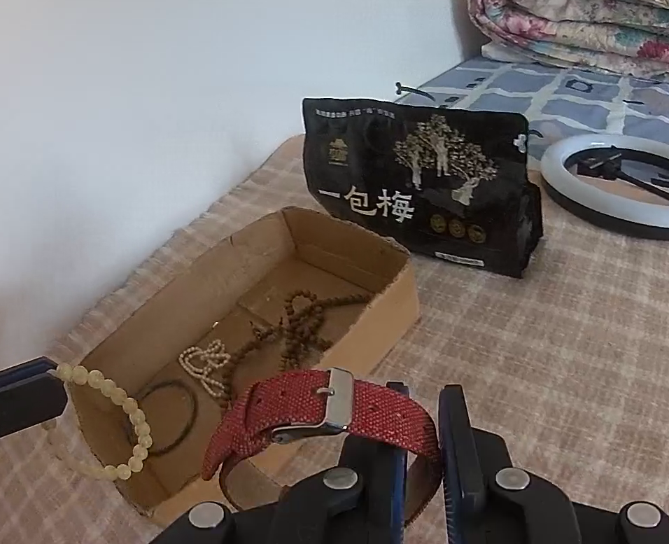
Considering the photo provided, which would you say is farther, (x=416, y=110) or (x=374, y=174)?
(x=374, y=174)

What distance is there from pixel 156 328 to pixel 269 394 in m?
0.298

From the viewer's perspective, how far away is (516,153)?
297mm

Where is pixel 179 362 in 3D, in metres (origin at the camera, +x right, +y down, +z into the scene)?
(-0.144, 0.080, 0.370)

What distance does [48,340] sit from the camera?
44.4 cm

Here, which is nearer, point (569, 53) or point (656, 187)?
point (656, 187)

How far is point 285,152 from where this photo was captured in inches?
25.69

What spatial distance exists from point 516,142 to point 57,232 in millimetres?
489

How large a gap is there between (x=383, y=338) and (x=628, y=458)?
192 millimetres

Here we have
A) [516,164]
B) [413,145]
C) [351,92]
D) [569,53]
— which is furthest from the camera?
[569,53]

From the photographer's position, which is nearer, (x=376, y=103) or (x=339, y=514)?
(x=339, y=514)

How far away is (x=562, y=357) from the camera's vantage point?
0.913 feet

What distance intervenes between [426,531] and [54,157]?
50.7cm

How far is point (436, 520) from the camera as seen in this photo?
8.57 inches

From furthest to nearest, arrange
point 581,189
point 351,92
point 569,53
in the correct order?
point 569,53
point 351,92
point 581,189

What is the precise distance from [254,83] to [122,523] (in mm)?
577

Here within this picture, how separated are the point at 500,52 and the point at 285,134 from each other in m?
0.664

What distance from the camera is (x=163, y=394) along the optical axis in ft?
1.118

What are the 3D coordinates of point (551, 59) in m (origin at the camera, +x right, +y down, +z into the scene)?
(0.515, -0.539, 0.878)

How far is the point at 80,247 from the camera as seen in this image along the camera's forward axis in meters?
0.461

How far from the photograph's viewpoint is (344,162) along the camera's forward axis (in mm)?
415

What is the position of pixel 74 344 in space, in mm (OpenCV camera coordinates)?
(-308, 80, 433)

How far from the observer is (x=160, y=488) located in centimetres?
27.2
